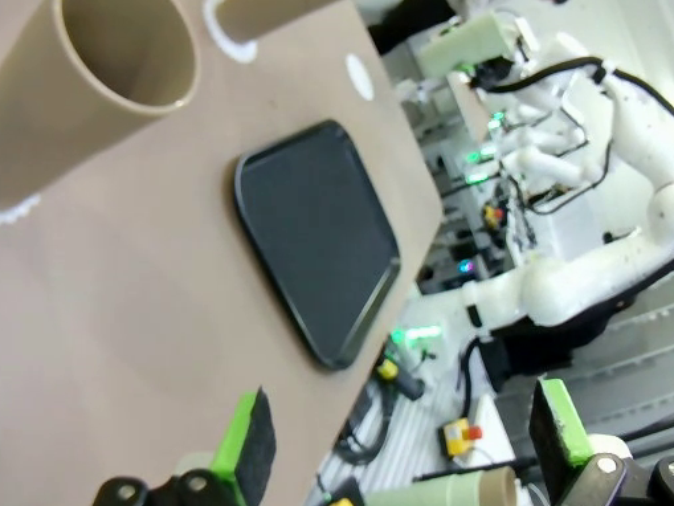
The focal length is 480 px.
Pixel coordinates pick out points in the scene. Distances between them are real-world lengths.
The vector from the spot at pixel (270, 195) to the spot at pixel (172, 57) has a length of 30.9 centimeters.
Out of the spot at pixel (172, 57) and the spot at pixel (354, 466), closest to the camera is the spot at pixel (172, 57).
As the crow flies, the spot at pixel (184, 431) to the spot at pixel (252, 0) is 45.2 centimeters.
In this image, the depth of the spot at pixel (184, 431) is roughly 34.1 centimeters.
From the look of it, the spot at pixel (99, 61) is 23.8 centimeters from the camera.
In the real scene, the spot at pixel (99, 61) and the spot at pixel (597, 433) are separated by 378.8 centimeters, point to point.
The estimated depth of the spot at pixel (270, 195) from the camera is 53.2 centimeters.
The spot at pixel (252, 0) lies at roughly 49.8 centimeters from the camera.
